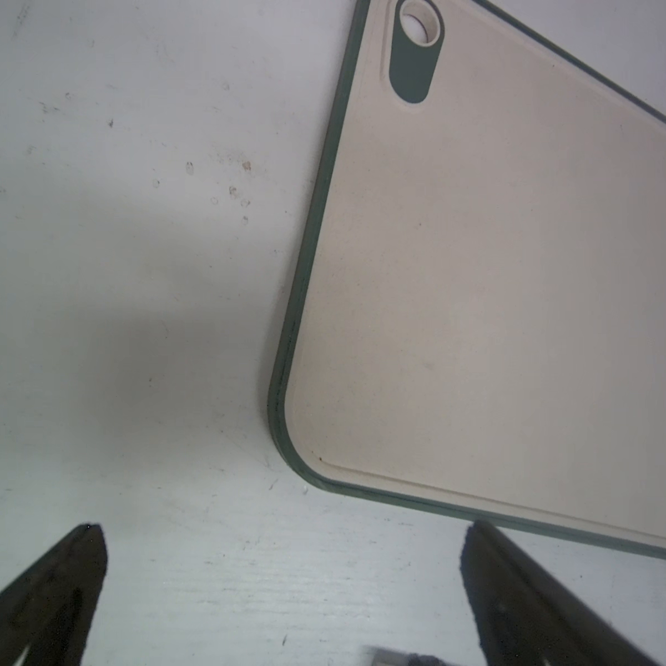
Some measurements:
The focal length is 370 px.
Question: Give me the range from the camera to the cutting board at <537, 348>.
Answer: 21.6 cm

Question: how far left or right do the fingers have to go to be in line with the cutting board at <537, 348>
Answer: Right 14.5 cm

